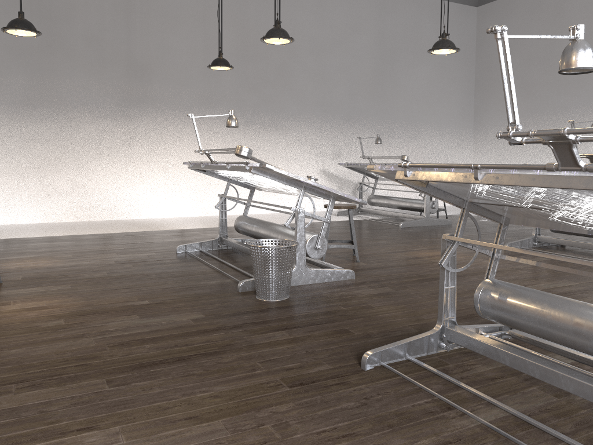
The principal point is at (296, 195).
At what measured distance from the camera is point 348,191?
10.0 meters

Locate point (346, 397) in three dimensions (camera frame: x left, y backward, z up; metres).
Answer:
(-0.20, -2.01, -0.79)

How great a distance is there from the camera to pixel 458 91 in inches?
441

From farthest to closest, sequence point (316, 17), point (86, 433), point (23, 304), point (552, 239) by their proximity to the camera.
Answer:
point (316, 17), point (552, 239), point (23, 304), point (86, 433)

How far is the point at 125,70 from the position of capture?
26.2 ft

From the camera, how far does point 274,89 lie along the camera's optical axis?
30.0 ft

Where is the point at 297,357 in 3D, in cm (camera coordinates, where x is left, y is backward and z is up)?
(0, -243, -76)

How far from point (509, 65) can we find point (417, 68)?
9.55 m

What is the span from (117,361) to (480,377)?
1.63 meters

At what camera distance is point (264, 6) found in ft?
29.4

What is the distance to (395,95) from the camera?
10.4m

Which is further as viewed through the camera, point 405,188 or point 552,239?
point 405,188

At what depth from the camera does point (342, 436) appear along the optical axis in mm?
1726

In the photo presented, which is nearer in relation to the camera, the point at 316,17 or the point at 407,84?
the point at 316,17

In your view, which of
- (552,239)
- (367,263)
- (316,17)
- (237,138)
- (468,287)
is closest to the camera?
(468,287)

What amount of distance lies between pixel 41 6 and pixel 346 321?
6.85 meters

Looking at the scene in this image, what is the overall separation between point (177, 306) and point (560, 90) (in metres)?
8.91

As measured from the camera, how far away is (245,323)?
9.59 ft

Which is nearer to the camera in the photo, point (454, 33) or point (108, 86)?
point (108, 86)

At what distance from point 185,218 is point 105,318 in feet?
17.5

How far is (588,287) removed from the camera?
3.87 meters

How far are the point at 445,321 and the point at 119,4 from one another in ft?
23.9

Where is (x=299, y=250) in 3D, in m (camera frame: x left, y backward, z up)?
(-0.02, -3.82, -0.40)
